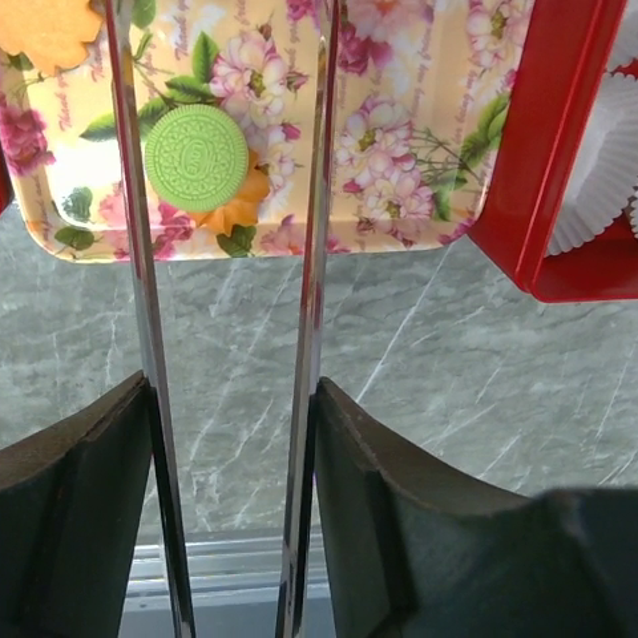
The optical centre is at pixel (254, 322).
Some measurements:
1. Please determine the vector pointing from the gripper's fingertips to the orange cookie, with components in centimetres along the camera axes (x right, y down, z forward).
(-7.2, -12.6, 4.2)
